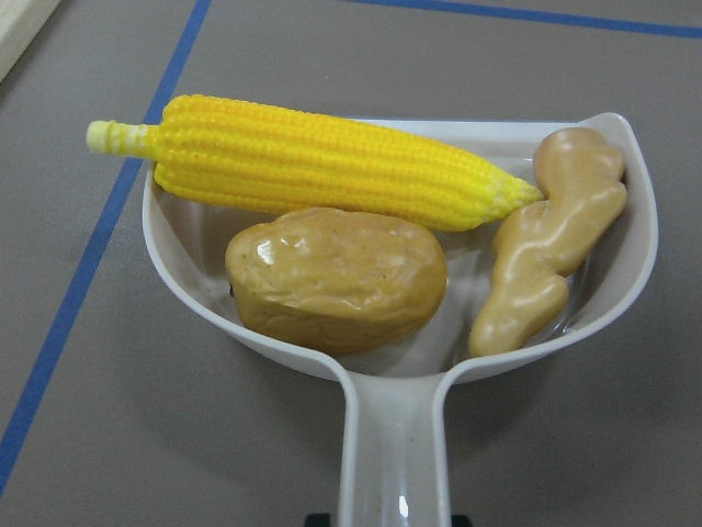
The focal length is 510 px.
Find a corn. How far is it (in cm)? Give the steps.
Location: (242, 154)
Edge pixels: (88, 133), (541, 197)
Size in the image = √((541 - 88)² + (197 - 133)²) = 457 px
Real size ≈ 19.8 cm
Depth = focal length · real size / size in the image = 510 · 19.8 / 457 = 22.1 cm
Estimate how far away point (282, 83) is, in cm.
30.9
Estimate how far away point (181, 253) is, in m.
0.229
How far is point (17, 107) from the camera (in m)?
0.305
